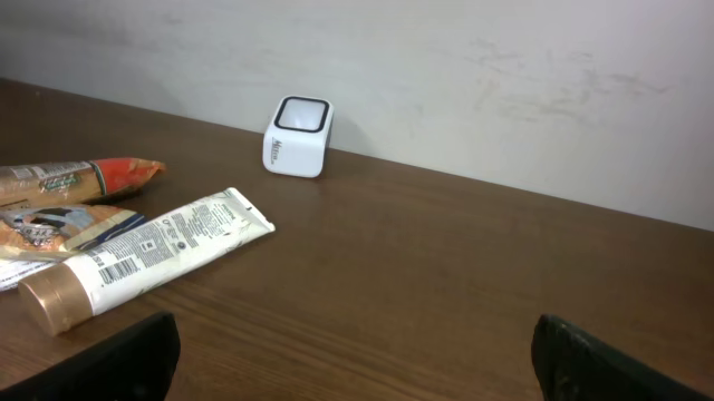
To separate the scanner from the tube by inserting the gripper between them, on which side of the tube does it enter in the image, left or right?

Right

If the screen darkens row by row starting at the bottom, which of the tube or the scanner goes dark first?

The tube

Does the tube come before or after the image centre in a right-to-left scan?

After

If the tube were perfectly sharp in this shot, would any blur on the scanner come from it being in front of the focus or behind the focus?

Behind the focus

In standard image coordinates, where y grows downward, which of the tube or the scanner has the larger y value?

The tube

